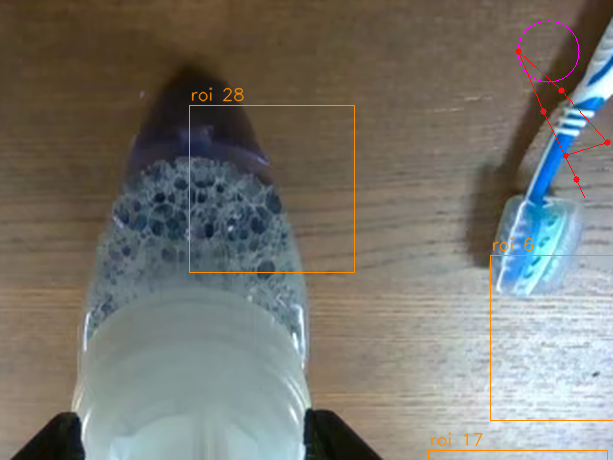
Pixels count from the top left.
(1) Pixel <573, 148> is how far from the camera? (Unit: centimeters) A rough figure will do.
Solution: About 23 cm.
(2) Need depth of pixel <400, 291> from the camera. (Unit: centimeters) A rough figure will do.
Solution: About 24 cm.
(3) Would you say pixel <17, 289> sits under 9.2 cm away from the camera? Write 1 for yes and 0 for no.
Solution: 0
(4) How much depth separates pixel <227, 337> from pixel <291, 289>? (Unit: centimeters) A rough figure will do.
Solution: About 2 cm.
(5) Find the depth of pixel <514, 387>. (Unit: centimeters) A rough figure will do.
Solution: About 27 cm.
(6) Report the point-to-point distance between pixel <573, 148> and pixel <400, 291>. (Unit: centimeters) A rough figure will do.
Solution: About 8 cm.
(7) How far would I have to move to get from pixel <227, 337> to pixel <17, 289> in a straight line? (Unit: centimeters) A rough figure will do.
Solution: About 15 cm.
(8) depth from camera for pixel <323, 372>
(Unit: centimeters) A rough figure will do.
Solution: About 25 cm.
